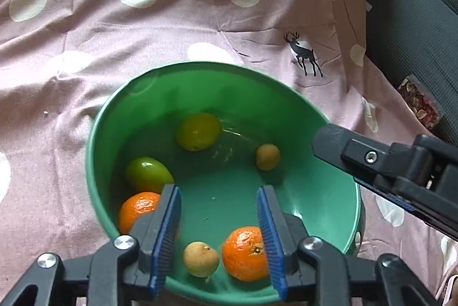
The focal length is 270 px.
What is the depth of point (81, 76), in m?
0.24
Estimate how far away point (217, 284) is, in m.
0.18
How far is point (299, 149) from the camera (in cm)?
25.2
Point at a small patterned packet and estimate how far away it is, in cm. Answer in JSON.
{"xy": [421, 103], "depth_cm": 44.4}
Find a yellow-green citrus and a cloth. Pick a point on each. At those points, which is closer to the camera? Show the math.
Yellow-green citrus: at (197, 131), depth ≈ 24.7 cm
Cloth: at (135, 16), depth ≈ 38.0 cm
Comparison: 24.7 < 38.0
Answer: yellow-green citrus
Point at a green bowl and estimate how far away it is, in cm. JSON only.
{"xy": [143, 99], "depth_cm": 21.6}
